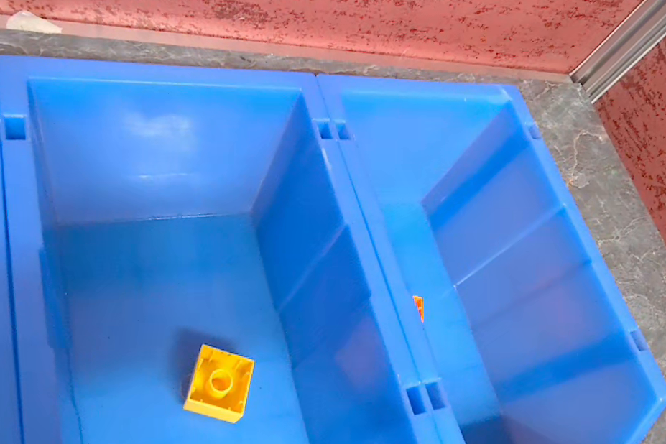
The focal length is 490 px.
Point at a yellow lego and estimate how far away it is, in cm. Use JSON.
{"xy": [219, 390], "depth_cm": 27.1}
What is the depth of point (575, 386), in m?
0.299
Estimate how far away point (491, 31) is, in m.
0.520
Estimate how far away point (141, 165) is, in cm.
27.4
